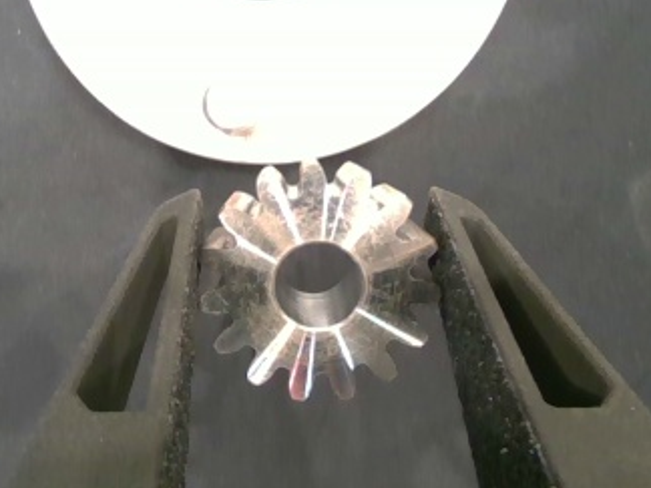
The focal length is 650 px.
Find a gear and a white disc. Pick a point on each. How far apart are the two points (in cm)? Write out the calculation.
Gear: pixel (294, 227), depth ≈ 10.9 cm
White disc: pixel (258, 81), depth ≈ 17.9 cm
Difference in the image plane ≈ 4.2 cm
Depth difference = 17.9 − 10.9 = 7.0 cm
Total distance = √(difference in the image plane² + depth difference²) = √(4.2² + 7.0²) = 8.2 cm
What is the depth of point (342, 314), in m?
0.112
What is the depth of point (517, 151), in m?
0.182
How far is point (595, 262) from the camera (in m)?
0.185
